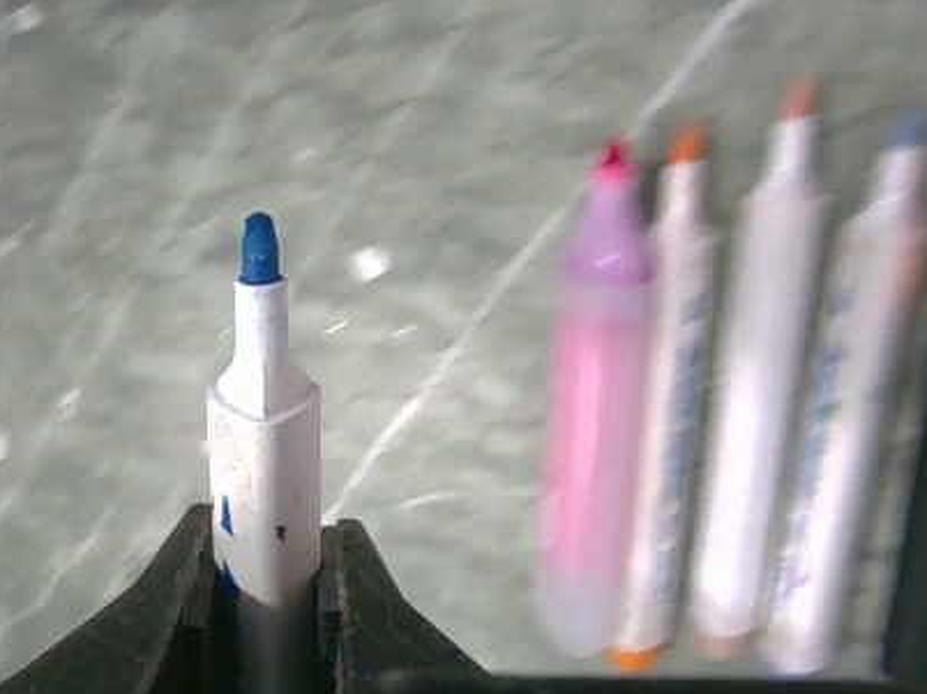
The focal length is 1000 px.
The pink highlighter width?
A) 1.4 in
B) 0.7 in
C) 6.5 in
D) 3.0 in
B)

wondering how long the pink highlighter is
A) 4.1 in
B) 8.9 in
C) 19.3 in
A)

